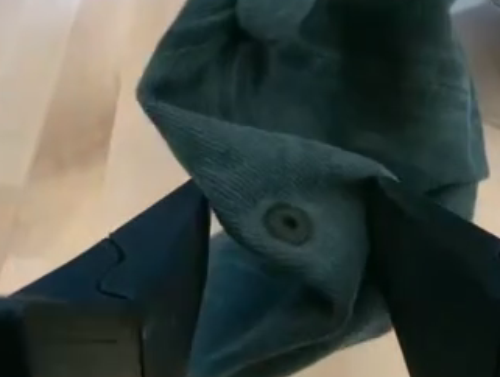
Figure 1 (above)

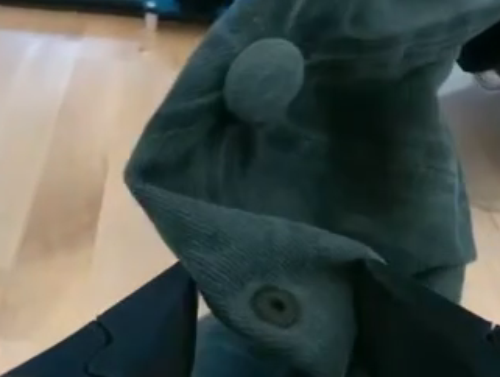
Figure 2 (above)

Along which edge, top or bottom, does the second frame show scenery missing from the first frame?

top

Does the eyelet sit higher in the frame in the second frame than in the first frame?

no

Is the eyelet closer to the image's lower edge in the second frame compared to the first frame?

yes

